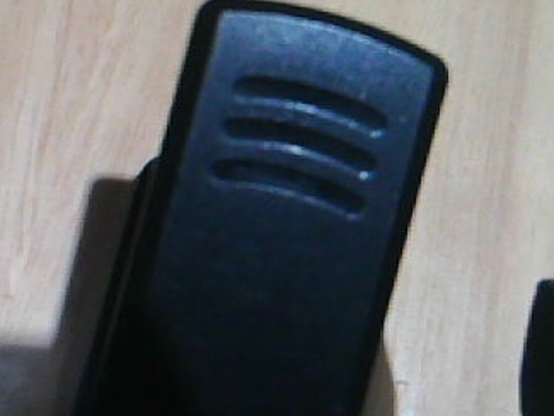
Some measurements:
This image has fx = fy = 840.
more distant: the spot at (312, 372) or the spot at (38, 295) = the spot at (38, 295)
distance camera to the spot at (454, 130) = 19 centimetres
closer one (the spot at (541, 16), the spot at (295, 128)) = the spot at (295, 128)
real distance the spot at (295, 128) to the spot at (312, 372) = 3 centimetres
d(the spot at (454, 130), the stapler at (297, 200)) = 10 centimetres
